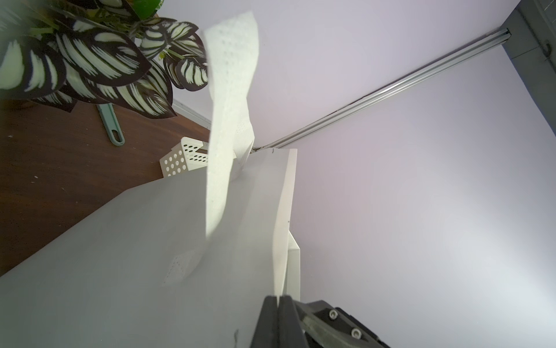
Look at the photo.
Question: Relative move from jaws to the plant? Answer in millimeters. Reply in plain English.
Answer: Approximately 145 mm to the left, 105 mm up and 101 mm forward.

